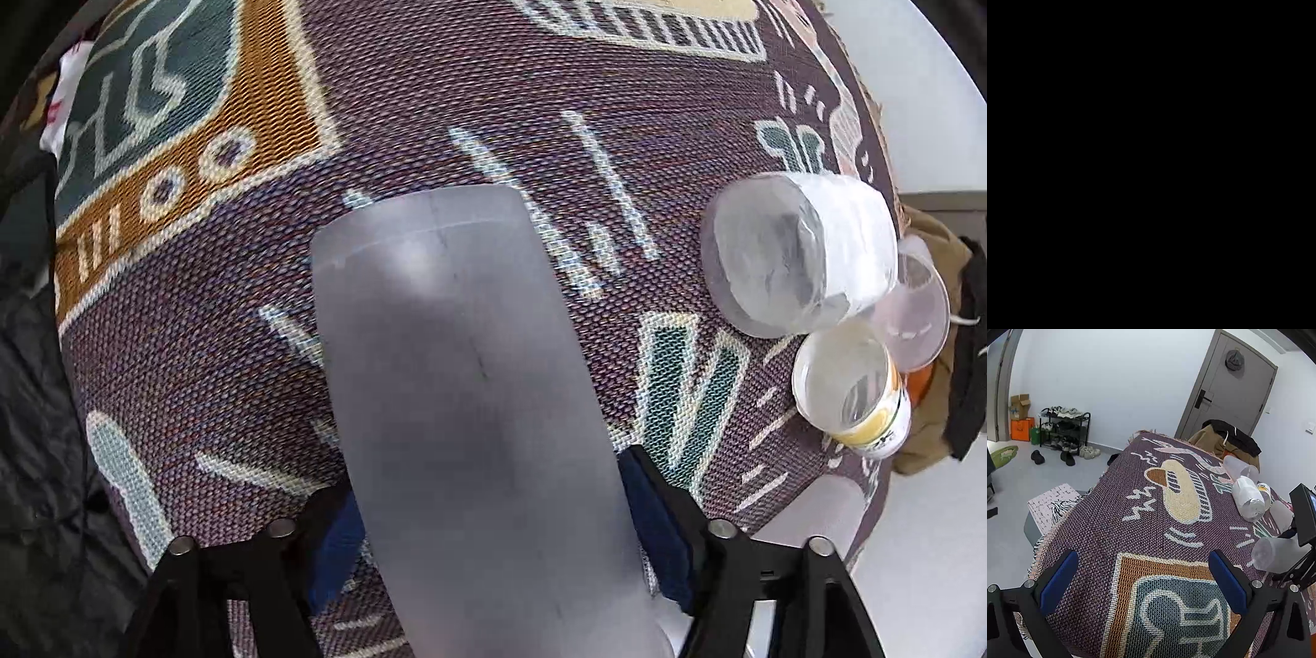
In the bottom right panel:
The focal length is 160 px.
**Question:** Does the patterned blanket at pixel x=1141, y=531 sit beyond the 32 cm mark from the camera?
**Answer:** No

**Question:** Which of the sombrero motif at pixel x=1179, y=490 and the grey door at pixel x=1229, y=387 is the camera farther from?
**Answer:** grey door

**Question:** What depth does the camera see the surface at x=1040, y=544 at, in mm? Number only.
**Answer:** 145

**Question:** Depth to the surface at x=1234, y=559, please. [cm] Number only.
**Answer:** 20.0

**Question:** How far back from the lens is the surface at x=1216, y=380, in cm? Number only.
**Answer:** 126.8

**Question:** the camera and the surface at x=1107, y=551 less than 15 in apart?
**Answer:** Yes

